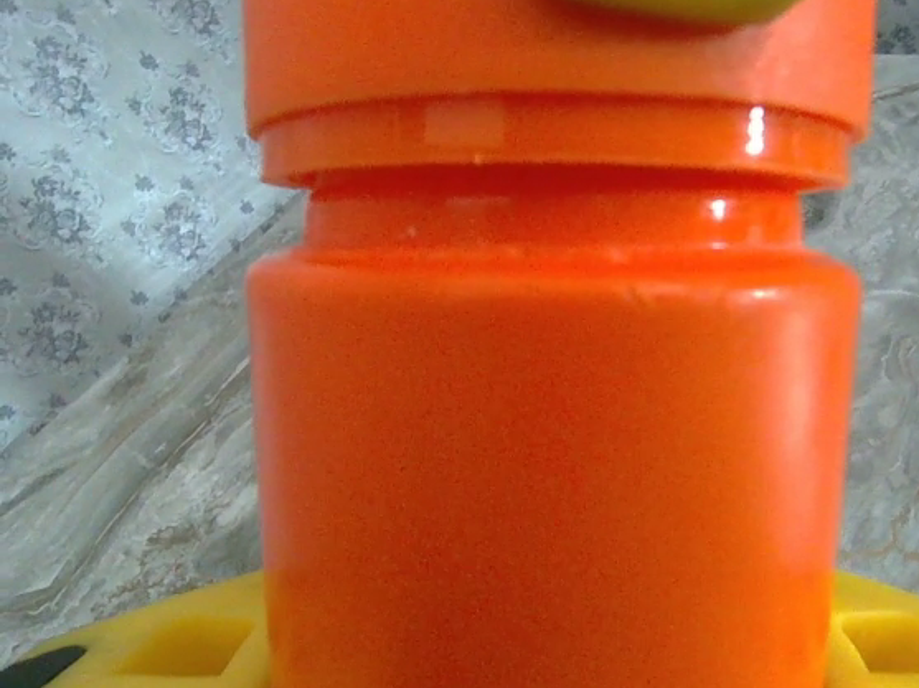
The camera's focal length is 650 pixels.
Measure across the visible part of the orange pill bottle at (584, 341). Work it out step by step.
Physical size ≈ 4.9 cm
Edge pixels: (253, 341), (853, 341)
Size in pixels = 853 - 253 = 600 px
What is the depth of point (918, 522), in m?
0.264
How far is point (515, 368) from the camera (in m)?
0.045
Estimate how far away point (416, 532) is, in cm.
4.8
